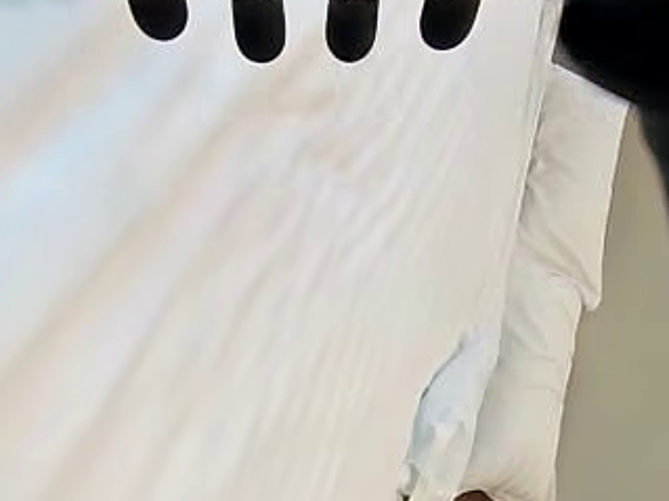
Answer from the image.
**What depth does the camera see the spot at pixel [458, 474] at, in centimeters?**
The camera is separated from the spot at pixel [458, 474] by 103.0 centimeters.

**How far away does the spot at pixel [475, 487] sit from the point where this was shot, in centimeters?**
Along the camera's viewing axis, the spot at pixel [475, 487] is 140.6 centimeters out.

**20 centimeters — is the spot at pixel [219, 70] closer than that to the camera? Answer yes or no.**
no

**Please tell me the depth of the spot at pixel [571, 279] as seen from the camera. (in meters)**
The spot at pixel [571, 279] appears at a camera distance of 1.450 meters.

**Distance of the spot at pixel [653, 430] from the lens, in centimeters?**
From the viewpoint of this photo, the spot at pixel [653, 430] is 138.1 centimeters away.

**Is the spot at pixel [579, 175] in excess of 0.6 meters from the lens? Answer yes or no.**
yes

